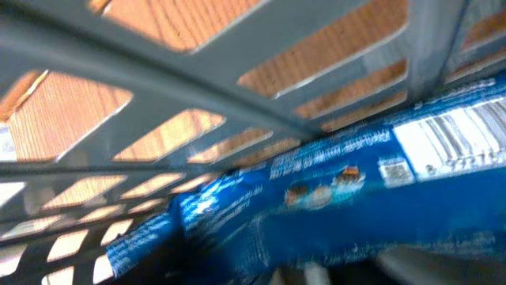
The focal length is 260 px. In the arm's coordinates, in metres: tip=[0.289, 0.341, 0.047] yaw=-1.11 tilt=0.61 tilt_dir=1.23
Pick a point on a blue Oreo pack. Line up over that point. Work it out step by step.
Blue Oreo pack: at (394, 184)
Going straight down, the gripper lands at: (252, 234)
Error right in the image ≈ 0.046 m
Error up in the image ≈ 0.024 m
Image right, in the arm's axes = (cos(yaw), sin(yaw)) = (cos(-1.11), sin(-1.11)) = (0.445, -0.896)
Image up, in the arm's axes = (-sin(yaw), cos(yaw)) = (0.896, 0.445)
Move = error right × image right + error up × image up = 0.046 × (0.445, -0.896) + 0.024 × (0.896, 0.445) = (0.042, -0.031) m
Target = tip + move = (0.289, 0.341) + (0.042, -0.031) = (0.331, 0.310) m
Length of the move = √(0.042² + (-0.031)²) = 0.052 m
Lined up before moving (within 0.02 m)? 0.052 ≥ 0.02, so no
